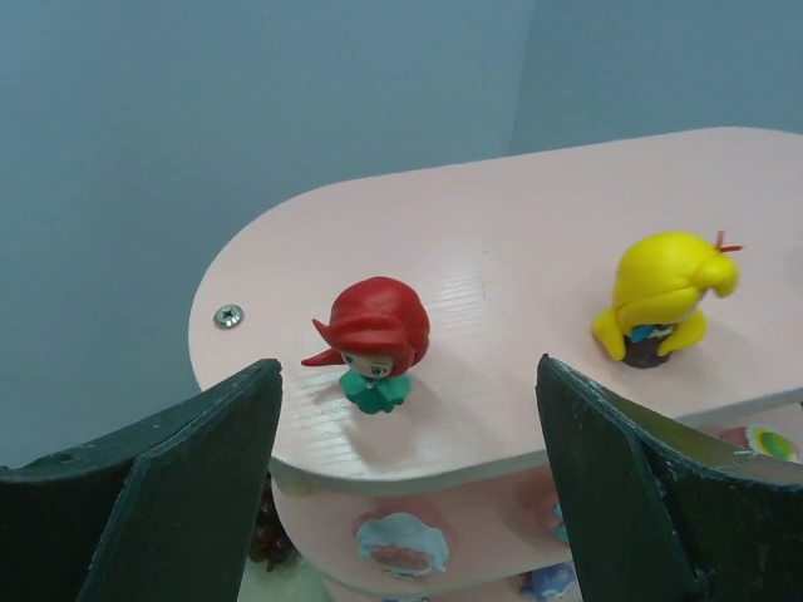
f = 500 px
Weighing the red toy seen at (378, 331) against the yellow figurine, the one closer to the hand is the red toy.
